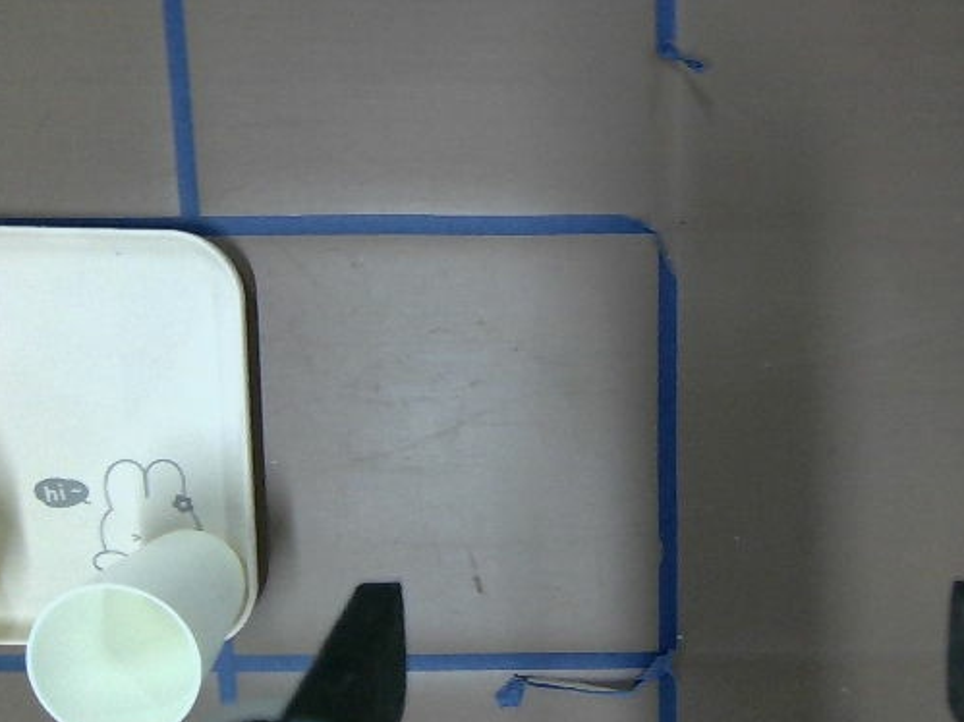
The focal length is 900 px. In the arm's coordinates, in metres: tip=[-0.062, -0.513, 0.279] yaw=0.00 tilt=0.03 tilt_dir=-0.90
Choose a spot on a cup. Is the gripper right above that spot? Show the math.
Cup: pixel (122, 649)
Where the gripper would land: (634, 315)
Error right in the image: about -0.230 m
Error up in the image: about -0.131 m
Image right, in the arm's axes = (cos(yaw), sin(yaw)) = (cos(0.00), sin(0.00)) = (1.000, 0.000)
Image up, in the arm's axes = (-sin(yaw), cos(yaw)) = (0.000, 1.000)
Move = error right * image right + error up * image up = -0.230 * (1.000, 0.000) + (-0.131) * (0.000, 1.000) = (-0.230, -0.131) m
Goal = tip + move = (-0.062, -0.513) + (-0.230, -0.131) = (-0.292, -0.644) m
Length of the move = sqrt((-0.230)^2 + (-0.131)^2) = 0.265 m
Lined up (within 0.02 m)? 0.265 >= 0.02, so no
